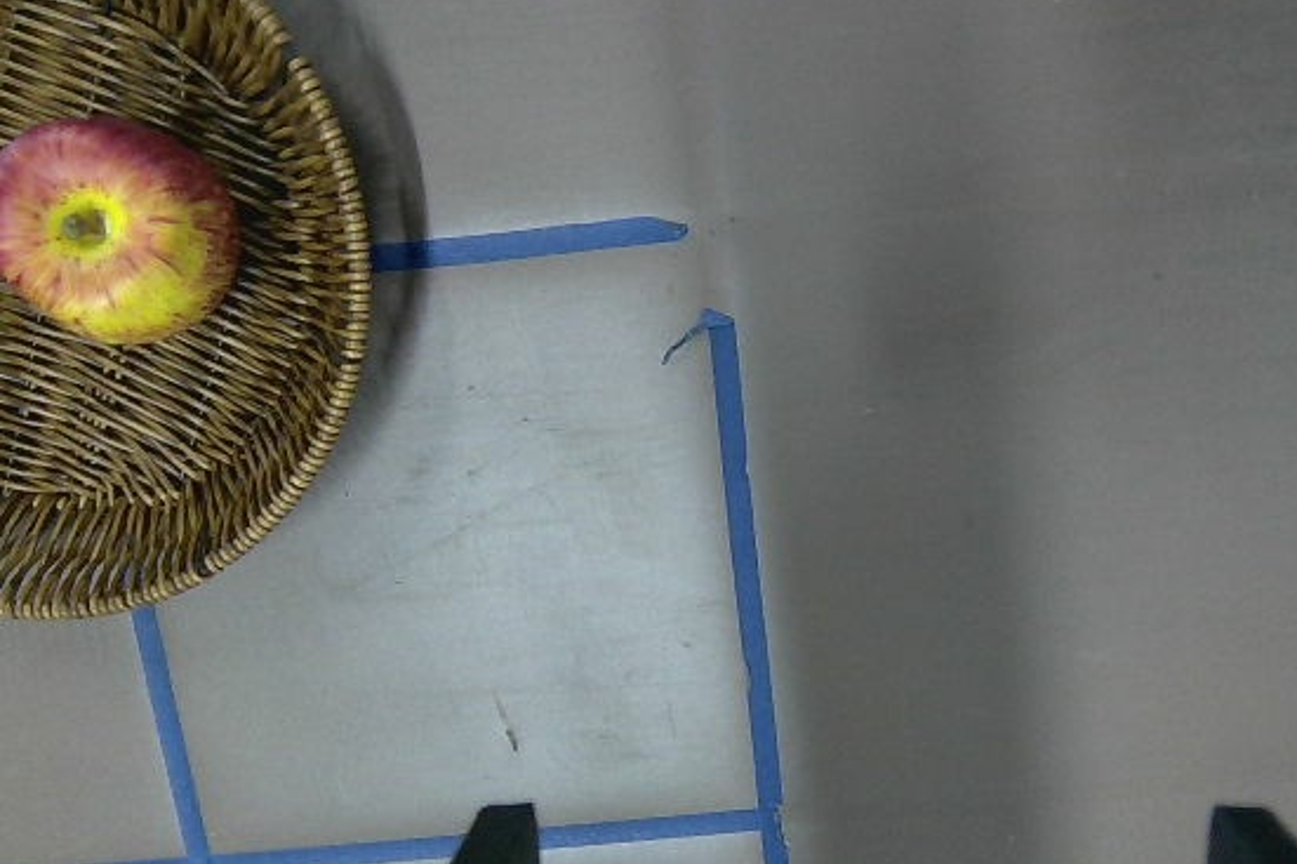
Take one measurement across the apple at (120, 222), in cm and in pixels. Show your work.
Real span: about 6.9 cm
Opposite edges: (120, 118), (120, 342)
Span in the image = 342 - 118 = 224 px
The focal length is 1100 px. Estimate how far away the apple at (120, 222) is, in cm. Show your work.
Depth = focal length * real span / span in the image = 1100 * 6.9 / 224 = 33.9 cm
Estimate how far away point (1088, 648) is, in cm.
44.0
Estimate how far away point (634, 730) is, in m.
0.450
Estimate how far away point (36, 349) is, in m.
0.408
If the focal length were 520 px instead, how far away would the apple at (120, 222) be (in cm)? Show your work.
Depth = focal length * real span / span in the image = 520 * 6.9 / 224 = 16.0 cm
